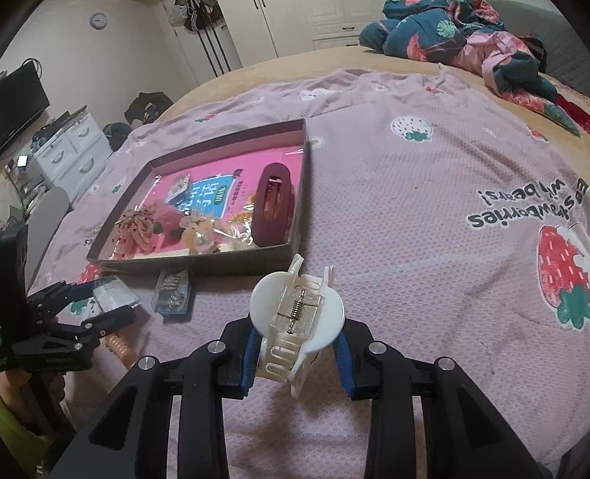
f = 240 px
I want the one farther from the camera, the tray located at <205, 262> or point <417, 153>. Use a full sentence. Comparing the tray located at <205, 262> with point <417, 153>, the object at greater depth is point <417, 153>.
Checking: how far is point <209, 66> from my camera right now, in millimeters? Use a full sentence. Looking through the camera, point <209, 66> is about 2419 mm away.
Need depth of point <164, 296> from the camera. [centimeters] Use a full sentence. From where the picture was taken, point <164, 296> is about 18.4 cm away.
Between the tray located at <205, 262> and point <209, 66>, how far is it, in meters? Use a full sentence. distance from point <209, 66> to the tray located at <205, 262> is roughly 3.456 m
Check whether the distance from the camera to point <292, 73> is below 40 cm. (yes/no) no
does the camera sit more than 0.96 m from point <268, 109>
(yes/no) no
